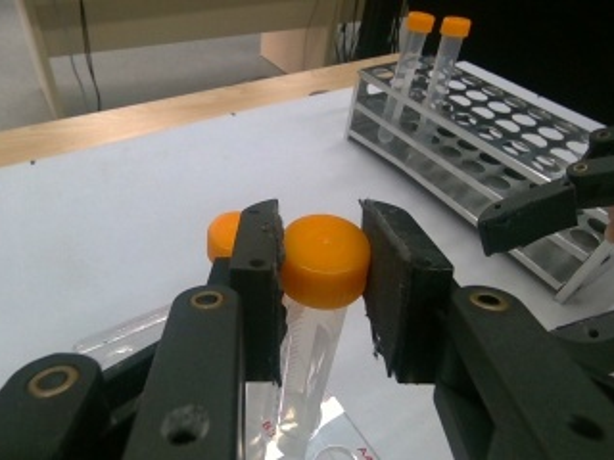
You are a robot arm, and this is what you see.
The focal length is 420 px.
Of the tube at (x=323, y=263) and the point at (x=522, y=102), which has the smaller depth?
The tube at (x=323, y=263)
What's the difference between how far the point at (x=570, y=98) is and how far the point at (x=582, y=405) is from the camera? Spell it out.
One hundred five centimetres
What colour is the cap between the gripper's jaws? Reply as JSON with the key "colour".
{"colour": "orange"}
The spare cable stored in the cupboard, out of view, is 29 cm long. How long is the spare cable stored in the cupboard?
The spare cable is 29 cm long.
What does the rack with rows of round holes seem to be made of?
Shiny metal
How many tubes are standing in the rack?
Two tubes
Of the two, the point at (x=212, y=35) and the point at (x=200, y=278), which is closest to the camera?
The point at (x=200, y=278)
